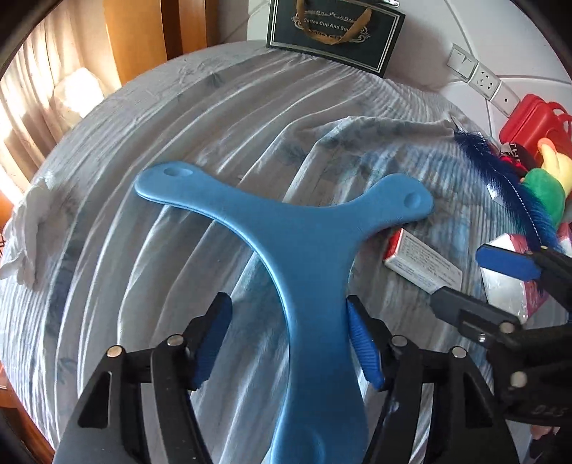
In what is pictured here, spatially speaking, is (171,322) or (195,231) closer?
(171,322)

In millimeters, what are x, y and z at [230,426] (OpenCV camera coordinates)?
(-32, 110, 92)

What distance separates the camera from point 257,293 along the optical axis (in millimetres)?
130

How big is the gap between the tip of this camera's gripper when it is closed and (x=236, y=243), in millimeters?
47

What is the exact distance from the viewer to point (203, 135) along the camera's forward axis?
7.42 inches

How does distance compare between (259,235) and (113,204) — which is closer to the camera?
(259,235)

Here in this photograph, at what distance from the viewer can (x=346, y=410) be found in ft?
0.26

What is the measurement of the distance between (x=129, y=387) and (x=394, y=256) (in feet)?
0.53

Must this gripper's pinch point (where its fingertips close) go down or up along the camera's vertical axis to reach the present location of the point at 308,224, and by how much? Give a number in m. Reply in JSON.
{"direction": "up", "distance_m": 0.045}

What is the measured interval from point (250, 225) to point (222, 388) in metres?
0.10

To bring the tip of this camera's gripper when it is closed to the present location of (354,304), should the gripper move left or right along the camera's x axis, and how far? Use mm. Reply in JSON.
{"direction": "right", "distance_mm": 35}

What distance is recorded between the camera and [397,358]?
6.5cm

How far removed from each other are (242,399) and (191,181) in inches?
5.90

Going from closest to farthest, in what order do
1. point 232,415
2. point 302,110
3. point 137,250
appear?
point 232,415 < point 137,250 < point 302,110

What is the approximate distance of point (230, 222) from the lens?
126 millimetres

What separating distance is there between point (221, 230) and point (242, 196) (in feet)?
0.09

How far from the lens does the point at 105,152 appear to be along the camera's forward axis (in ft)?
0.58

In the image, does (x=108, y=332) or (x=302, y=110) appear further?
(x=302, y=110)

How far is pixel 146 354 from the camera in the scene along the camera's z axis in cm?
6.6

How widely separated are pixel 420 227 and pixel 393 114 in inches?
8.15

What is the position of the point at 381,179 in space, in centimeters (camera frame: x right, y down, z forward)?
(8.7, -5.5, 18.0)

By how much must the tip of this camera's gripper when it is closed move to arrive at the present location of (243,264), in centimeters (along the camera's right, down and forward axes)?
(-2.6, -2.0, 0.6)

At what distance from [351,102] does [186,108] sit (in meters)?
0.22

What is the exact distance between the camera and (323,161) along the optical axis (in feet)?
0.61

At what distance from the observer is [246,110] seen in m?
0.21

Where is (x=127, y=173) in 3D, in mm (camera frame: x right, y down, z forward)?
(-150, -64, 162)

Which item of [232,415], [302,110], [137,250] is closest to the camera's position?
[232,415]
